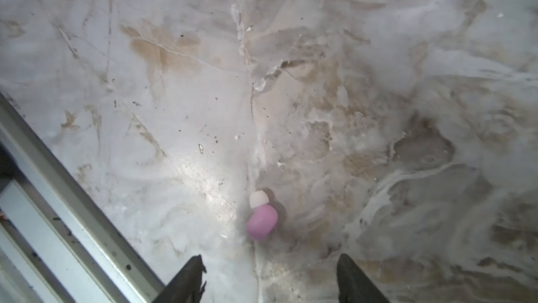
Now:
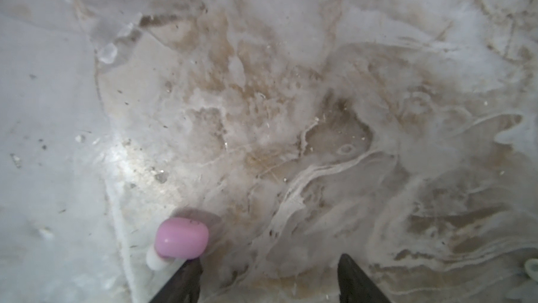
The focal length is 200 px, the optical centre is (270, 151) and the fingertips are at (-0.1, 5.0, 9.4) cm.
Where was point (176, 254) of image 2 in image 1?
[288, 226]
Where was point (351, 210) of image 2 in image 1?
[433, 212]
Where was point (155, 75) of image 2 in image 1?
[287, 98]
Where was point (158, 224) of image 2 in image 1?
[278, 201]
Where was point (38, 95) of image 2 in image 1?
[218, 109]
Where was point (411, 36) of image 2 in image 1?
[492, 69]
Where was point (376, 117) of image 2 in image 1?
[458, 134]
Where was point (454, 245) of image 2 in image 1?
out of view
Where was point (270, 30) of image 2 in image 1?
[369, 67]
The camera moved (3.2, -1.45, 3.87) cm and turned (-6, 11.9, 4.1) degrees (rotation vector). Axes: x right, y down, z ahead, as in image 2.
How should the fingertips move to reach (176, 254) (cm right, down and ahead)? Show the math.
Same point in image 1: (288, 226)
Lens distortion: small
Without the rotation = (288, 226) rotated by (6, -11.9, -4.1) degrees = (251, 203)
Parallax in x = 251 - 176 = 75 px
Pixels from centre = 251 - 270 = -19 px
Depth = (focal length * move right - pixels from centre * move ahead) / parallax = (200 * 3.2 - (-19) * 3.87) / 75 = (640 - (-73.53)) / 75 = 713.53 / 75 = 9.5 cm
Right of the camera ~ -4.4 cm
Down from the camera ~ 4.6 cm
From the fingertips = (right, down, depth) - fingertips = (-4.4, 4.6, 9.5) - (-0.1, 5.0, 9.4) = (-4.3, -0.4, 0.1) cm
Is that point where the fingertips would close? maybe
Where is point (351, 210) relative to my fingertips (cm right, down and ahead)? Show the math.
Same point in image 1: (433, 212)
Lens distortion: small
Without the rotation = (433, 212) rotated by (6, -11.9, -4.1) degrees = (373, 175)
Parallax in y = 175 - 210 = -35 px
Pixels from centre = 175 - 151 = 24 px
Depth = (focal length * move down - pixels from centre * move ahead) / parallax = (200 * (-1.45) - 24 * 3.87) / (-35) = (-290 - 92.88) / (-35) = -382.88 / (-35) = 10.9 cm
Right of the camera ~ 4.4 cm
Down from the camera ~ 3.0 cm
From the fingertips = (right, down, depth) - fingertips = (4.4, 3.0, 10.9) - (-0.1, 5.0, 9.4) = (4.5, -2.0, 1.5) cm
Is that point where the fingertips would close? no
